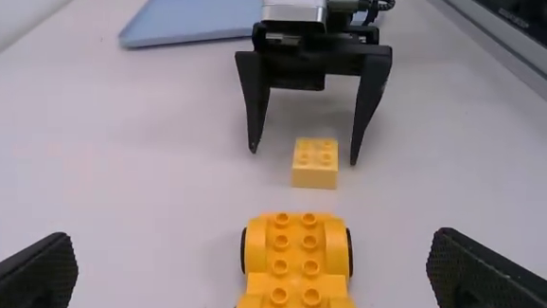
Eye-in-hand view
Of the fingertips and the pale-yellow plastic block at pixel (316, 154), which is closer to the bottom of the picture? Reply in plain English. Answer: The fingertips are nearer the bottom of the picture than the pale-yellow plastic block at pixel (316, 154).
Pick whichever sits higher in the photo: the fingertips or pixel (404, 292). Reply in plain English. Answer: The fingertips are higher in the photo.
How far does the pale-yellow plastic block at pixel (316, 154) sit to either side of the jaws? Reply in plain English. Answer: Lining my fingers up with the pale-yellow plastic block at pixel (316, 154) takes a sideways move of 0.046 m to the right.
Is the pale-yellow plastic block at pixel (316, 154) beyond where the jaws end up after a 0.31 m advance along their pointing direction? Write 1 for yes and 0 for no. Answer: 0
